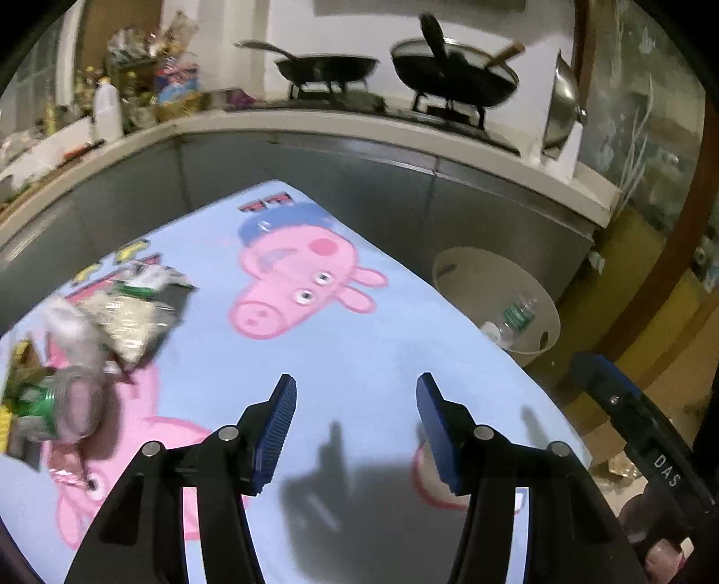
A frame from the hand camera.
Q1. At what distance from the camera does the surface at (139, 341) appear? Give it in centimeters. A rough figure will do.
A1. 18 cm

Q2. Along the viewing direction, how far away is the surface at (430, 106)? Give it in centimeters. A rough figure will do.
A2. 56 cm

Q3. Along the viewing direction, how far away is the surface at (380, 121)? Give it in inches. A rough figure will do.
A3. 17 in

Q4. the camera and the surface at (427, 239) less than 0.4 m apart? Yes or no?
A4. no

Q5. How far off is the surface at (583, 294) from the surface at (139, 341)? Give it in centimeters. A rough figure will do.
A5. 73 cm

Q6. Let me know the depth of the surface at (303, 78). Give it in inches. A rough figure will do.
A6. 22 in

